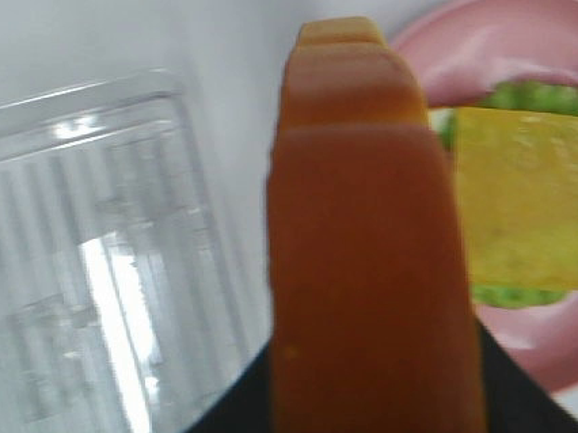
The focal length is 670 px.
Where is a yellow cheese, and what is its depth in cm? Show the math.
Position in the image: (529, 167)
Opposite edges: (524, 285), (538, 112)
Size in the image = sqrt((538 - 524)^2 + (285 - 112)^2) = 174 px
True size ≈ 8.5 cm
Depth = focal length * true size / size in the image = 670 * 8.5 / 174 = 32.7 cm
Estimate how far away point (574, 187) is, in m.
0.331
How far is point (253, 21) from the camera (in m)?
0.329
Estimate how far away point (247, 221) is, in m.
0.329
